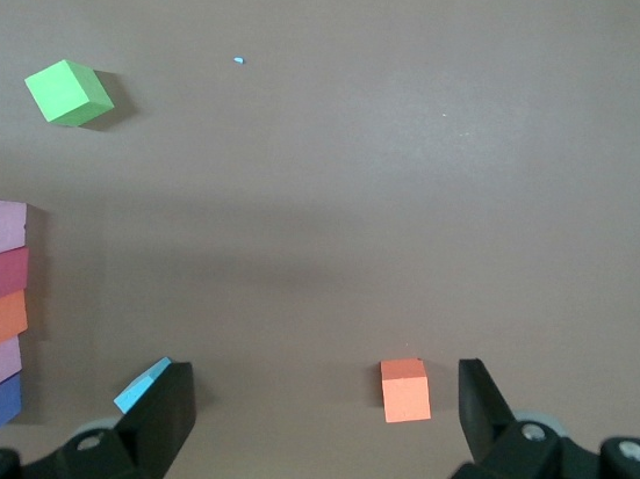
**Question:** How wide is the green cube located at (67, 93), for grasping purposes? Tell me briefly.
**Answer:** Roughly 8.2 centimetres.

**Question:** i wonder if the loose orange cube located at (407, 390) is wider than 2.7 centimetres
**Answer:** Yes

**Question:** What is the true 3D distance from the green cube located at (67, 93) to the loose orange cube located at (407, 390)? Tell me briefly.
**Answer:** Around 57.2 centimetres, point to point.

